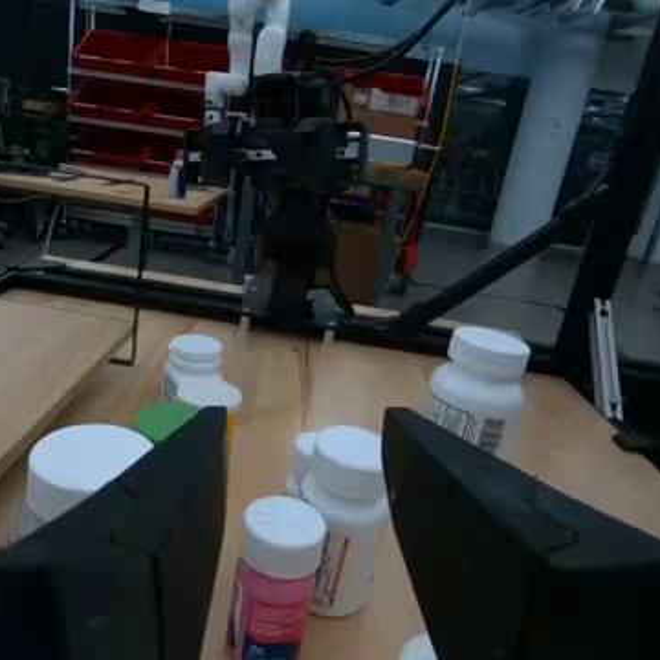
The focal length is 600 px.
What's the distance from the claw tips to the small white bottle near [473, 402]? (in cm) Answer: ~31.7 cm.
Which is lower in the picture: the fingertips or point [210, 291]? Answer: The fingertips.
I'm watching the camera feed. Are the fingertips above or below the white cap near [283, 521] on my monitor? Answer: Above.
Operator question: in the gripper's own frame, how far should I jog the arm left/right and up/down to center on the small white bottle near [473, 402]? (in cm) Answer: Right 13.1 cm, down 12.2 cm.
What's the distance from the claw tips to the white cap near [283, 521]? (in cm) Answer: ~17.9 cm.
